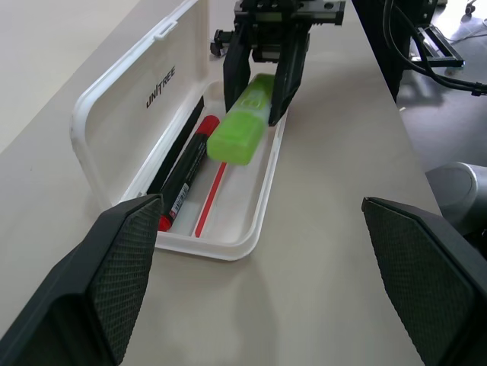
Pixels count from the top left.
Prompt: Determine whether the lime-green highlighter located at 233,141 is wider than 5.7 cm.
Response: no

Prompt: Any idea how far the lime-green highlighter located at 233,141 is from the lid located at 129,117?
Response: 6.8 cm

Prompt: Let me know the depth of the lid located at 129,117.
Response: 18.7 cm

